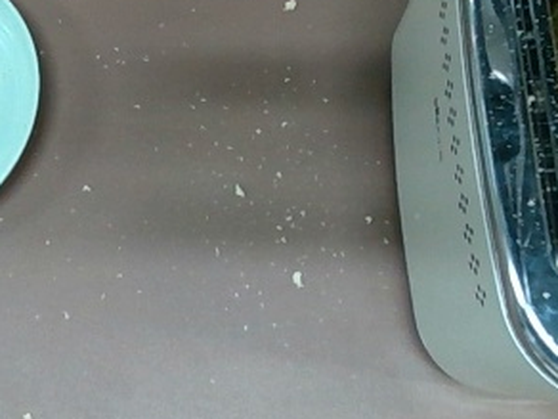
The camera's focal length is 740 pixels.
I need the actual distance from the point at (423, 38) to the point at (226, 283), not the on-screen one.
18.8 cm
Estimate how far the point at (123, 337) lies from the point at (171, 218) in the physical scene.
7.8 cm
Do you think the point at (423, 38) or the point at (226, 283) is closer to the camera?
the point at (423, 38)
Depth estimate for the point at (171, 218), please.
46.9 cm
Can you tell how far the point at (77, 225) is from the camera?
46.6 cm
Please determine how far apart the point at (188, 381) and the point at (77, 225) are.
11.9 cm
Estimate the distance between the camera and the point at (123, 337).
45.4 cm
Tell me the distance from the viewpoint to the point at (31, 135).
47.6 cm
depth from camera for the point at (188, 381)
45.1 cm
